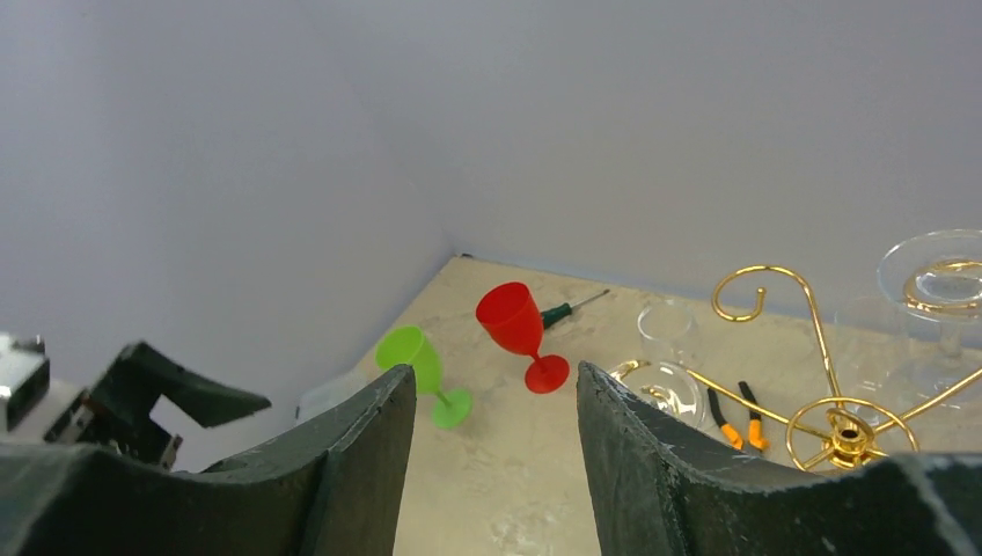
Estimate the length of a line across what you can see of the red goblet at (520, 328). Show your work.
Real size ≈ 18.6 cm
Edge pixels: (492, 289), (561, 384)
Size in pixels = √((561 − 492)² + (384 − 289)²) = 117 px
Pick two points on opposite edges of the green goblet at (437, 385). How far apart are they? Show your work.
Real size ≈ 18.8 cm
Edge pixels: (387, 335), (467, 416)
Size in pixels = √((467 − 387)² + (416 − 335)²) = 114 px
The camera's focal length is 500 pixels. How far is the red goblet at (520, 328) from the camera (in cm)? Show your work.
Depth = focal length × real size / size in pixels = 500 × 18.6 / 117 = 79.5 cm
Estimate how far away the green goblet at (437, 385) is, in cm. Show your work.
Depth = focal length × real size / size in pixels = 500 × 18.8 / 114 = 82.5 cm
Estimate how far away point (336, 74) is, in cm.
92.7
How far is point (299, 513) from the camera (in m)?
0.060
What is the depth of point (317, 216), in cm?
94.5
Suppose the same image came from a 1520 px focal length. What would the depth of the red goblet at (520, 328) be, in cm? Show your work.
Depth = focal length × real size / size in pixels = 1520 × 18.6 / 117 = 241.6 cm
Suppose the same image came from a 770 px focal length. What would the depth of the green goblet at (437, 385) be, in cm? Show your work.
Depth = focal length × real size / size in pixels = 770 × 18.8 / 114 = 127.0 cm
